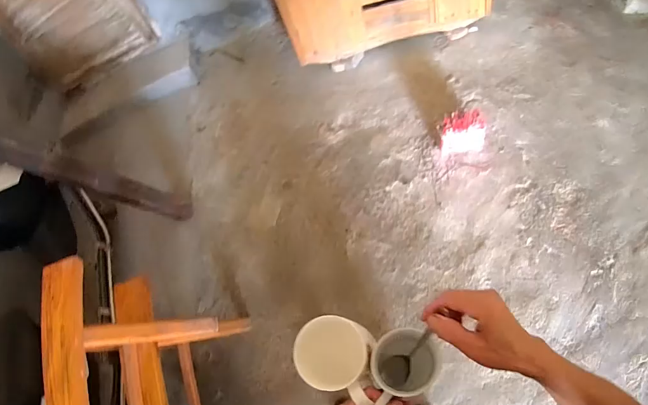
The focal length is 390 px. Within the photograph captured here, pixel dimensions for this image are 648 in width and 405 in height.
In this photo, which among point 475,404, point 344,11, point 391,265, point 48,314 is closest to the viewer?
point 48,314

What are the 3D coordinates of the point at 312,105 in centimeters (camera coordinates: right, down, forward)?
(-6.1, -48.4, 190.4)

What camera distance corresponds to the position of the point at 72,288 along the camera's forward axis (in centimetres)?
74.4

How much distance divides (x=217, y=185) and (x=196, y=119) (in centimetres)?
46.5

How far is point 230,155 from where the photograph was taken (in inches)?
74.13

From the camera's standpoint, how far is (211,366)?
4.731 feet

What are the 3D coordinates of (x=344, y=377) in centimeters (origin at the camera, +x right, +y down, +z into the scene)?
(2.2, 19.8, 41.0)

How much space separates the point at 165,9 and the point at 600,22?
2.535 meters

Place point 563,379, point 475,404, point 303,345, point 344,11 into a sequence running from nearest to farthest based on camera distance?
1. point 563,379
2. point 303,345
3. point 475,404
4. point 344,11

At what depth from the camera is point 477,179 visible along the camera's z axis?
151.4cm

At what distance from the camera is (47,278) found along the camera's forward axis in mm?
763

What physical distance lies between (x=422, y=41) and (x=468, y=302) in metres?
1.859

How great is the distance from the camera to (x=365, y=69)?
189.8cm

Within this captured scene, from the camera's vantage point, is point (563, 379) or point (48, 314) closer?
point (563, 379)

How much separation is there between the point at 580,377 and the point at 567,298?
1.122 meters

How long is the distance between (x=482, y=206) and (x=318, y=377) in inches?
48.13

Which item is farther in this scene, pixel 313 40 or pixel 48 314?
pixel 313 40

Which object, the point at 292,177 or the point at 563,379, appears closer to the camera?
the point at 563,379

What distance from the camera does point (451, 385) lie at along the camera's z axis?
1180mm

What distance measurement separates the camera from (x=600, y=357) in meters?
1.062

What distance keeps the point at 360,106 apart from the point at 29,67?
221.3 cm

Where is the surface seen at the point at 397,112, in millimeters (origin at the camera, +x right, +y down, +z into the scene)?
(334, -415, 1738)

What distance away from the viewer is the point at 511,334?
0.309 meters
